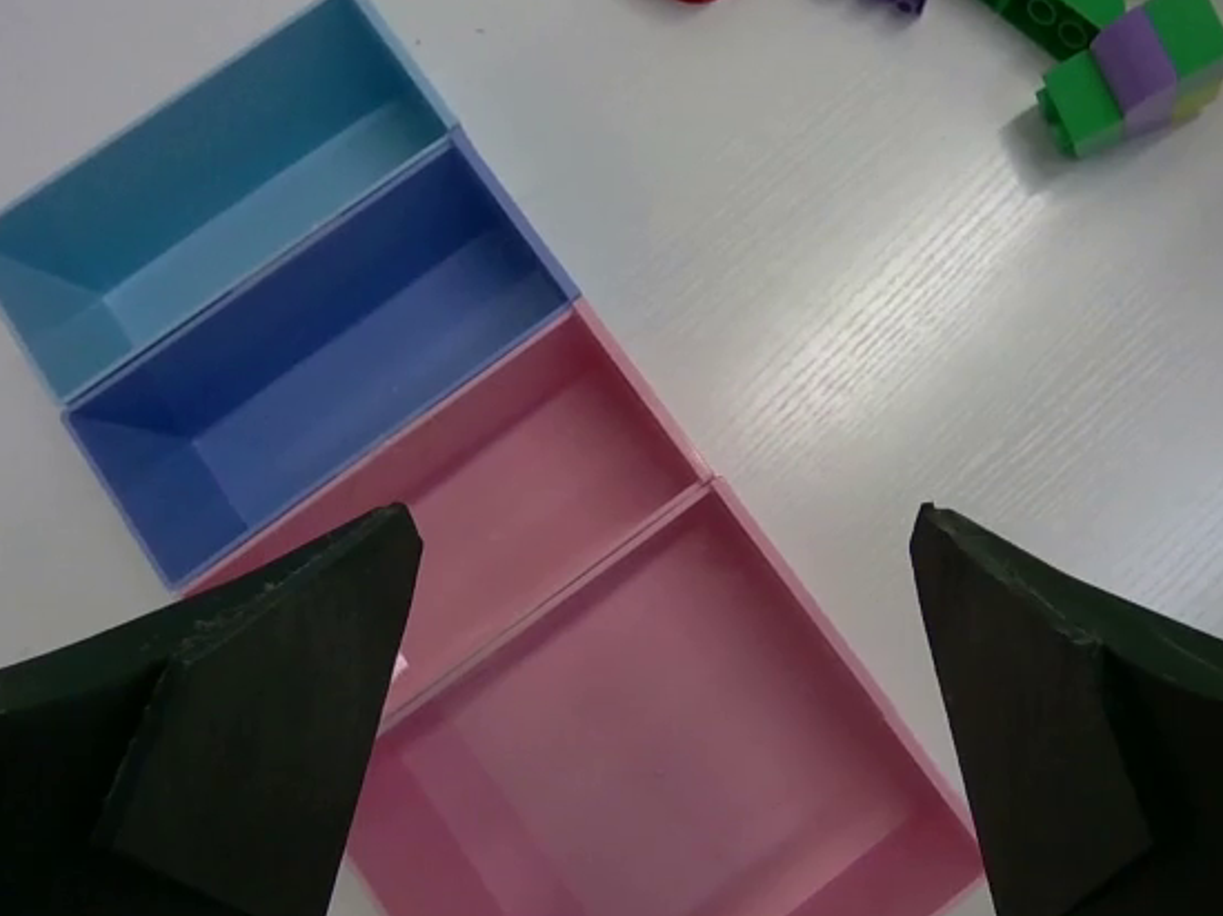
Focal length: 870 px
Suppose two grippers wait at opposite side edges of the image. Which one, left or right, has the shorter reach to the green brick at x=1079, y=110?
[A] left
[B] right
[B]
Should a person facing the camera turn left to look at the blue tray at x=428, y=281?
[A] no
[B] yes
[A]
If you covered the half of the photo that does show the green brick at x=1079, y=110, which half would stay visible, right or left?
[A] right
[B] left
[B]
